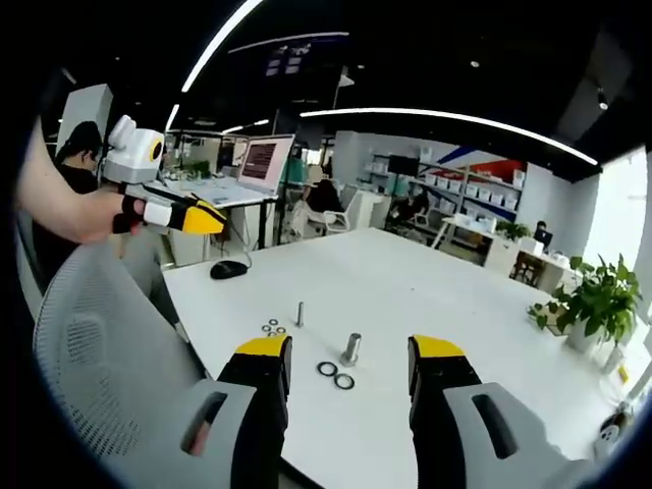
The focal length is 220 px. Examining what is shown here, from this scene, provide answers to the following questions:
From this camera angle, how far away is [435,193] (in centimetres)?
496.1

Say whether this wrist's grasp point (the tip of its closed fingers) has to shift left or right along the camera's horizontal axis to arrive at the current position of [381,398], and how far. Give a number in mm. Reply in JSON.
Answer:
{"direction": "right", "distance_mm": 54}

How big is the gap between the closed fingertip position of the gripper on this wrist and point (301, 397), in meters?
0.222

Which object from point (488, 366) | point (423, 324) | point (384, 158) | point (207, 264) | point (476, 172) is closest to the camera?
point (488, 366)

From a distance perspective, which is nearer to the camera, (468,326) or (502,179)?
(468,326)

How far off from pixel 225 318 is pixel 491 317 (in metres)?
0.734

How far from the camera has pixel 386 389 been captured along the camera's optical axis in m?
0.286

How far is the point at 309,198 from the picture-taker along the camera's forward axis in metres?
2.675

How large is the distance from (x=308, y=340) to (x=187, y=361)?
230mm

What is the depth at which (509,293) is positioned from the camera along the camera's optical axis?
27.86 inches

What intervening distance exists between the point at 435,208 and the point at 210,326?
5349mm

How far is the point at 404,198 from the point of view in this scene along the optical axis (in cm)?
428.4

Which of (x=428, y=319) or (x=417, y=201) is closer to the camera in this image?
(x=428, y=319)

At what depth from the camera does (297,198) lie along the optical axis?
2776mm

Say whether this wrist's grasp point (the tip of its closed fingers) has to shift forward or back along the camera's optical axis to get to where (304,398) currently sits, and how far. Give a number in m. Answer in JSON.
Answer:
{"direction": "forward", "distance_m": 0.123}

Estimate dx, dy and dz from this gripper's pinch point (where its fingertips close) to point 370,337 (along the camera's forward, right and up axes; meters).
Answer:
(0.283, 0.052, -0.140)

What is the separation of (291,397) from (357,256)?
2.096 ft

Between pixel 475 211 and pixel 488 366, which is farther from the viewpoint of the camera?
pixel 475 211

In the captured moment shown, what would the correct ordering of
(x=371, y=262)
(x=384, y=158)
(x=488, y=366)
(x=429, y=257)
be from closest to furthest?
(x=488, y=366), (x=371, y=262), (x=429, y=257), (x=384, y=158)

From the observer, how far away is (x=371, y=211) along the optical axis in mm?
3952

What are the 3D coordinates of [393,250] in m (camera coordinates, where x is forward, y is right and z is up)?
(1.014, 0.260, -0.034)

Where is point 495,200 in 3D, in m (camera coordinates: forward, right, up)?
(3.935, 3.581, 0.984)

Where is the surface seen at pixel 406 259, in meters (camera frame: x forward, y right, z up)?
(0.914, 0.295, -0.072)

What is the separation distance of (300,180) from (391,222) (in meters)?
2.587

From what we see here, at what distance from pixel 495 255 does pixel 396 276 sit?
8.172 ft

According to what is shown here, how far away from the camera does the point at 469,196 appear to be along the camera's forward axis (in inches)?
171.26

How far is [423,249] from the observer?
1114mm
